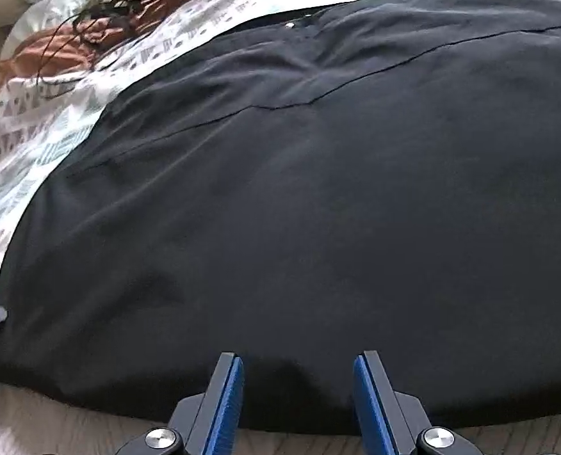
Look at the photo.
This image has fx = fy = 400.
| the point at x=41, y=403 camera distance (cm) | 21.6 |
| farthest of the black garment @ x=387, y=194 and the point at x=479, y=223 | black garment @ x=387, y=194 |
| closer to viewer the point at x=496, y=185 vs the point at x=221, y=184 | point at x=496, y=185 |
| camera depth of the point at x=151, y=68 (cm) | 52.9 |
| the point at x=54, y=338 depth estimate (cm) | 21.2 |
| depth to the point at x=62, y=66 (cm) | 74.2 |
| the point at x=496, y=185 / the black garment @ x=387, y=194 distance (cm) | 4.9 |
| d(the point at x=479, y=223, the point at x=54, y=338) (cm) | 24.2 |
